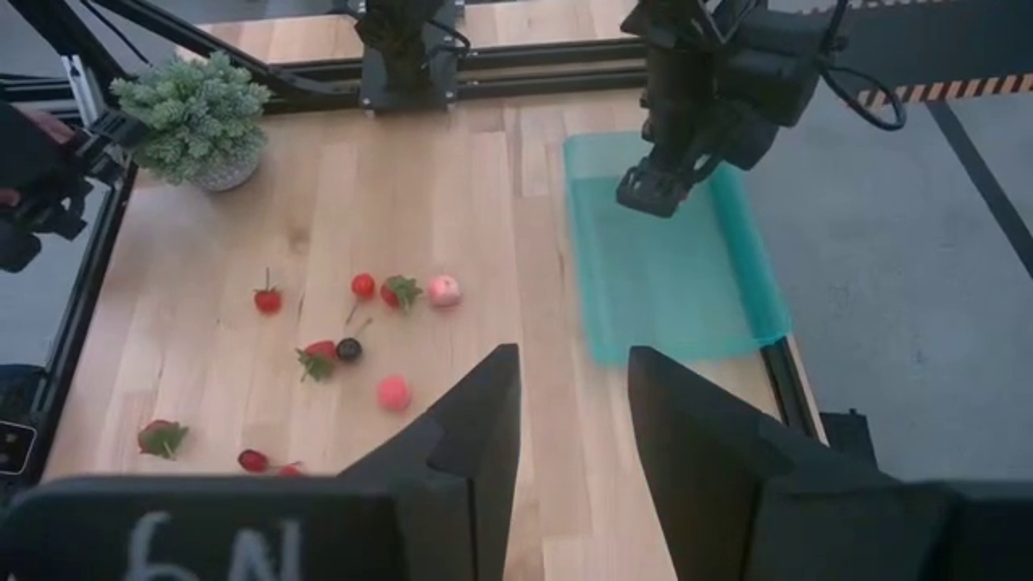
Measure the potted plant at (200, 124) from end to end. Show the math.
Actual span ≈ 14.1 cm
Edges: (180, 58), (221, 189)
Span in the image = √((221 − 180)² + (189 − 58)²) = 137 px
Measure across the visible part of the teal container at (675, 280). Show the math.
Actual span ≈ 19.3 cm
Edges: (575, 257), (758, 233)
Span in the image = √((758 − 575)² + (257 − 233)²) = 185 px
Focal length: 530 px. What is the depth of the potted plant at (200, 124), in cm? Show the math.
Depth = focal length × actual span / span in the image = 530 × 14.1 / 137 = 54.5 cm
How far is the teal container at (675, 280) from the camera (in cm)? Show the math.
Depth = focal length × actual span / span in the image = 530 × 19.3 / 185 = 55.3 cm
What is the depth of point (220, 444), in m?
0.50
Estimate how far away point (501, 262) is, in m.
0.59
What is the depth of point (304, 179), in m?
0.64
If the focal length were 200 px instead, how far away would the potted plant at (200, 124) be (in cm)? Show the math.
Depth = focal length × actual span / span in the image = 200 × 14.1 / 137 = 20.6 cm
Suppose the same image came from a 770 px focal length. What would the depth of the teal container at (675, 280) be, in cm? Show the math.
Depth = focal length × actual span / span in the image = 770 × 19.3 / 185 = 80.3 cm
